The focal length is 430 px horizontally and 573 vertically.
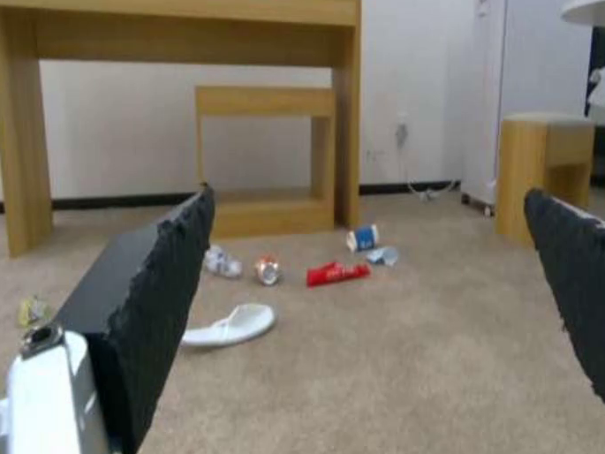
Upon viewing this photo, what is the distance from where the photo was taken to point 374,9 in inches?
93.42

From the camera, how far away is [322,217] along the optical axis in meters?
1.870

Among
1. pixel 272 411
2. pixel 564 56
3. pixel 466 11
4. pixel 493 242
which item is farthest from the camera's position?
pixel 466 11

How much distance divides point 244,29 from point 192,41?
0.232m

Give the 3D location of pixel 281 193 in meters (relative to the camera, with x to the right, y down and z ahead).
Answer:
(-0.104, -0.126, 2.135)

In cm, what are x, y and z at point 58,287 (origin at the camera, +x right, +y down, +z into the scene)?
(-76.7, 14.2, 138.9)

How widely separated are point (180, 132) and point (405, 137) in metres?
1.297

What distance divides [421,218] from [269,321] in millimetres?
1177

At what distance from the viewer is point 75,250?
1.680 metres

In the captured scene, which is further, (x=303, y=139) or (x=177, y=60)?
(x=303, y=139)

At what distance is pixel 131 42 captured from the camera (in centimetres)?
188.4

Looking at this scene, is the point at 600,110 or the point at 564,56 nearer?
the point at 564,56

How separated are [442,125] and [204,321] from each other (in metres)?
1.913

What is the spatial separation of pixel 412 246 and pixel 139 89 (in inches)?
58.57

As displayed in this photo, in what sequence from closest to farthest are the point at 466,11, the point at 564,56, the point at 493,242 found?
the point at 493,242
the point at 564,56
the point at 466,11

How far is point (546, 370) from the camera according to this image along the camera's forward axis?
3.117 ft

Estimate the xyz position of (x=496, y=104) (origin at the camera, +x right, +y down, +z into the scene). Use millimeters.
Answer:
(964, -456, 2008)

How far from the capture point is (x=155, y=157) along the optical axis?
2254 mm

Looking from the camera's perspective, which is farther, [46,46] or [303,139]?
[303,139]

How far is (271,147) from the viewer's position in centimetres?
235.0

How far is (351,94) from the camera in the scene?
1.790 meters

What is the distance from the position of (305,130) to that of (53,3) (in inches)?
48.92

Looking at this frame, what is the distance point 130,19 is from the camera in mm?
1816
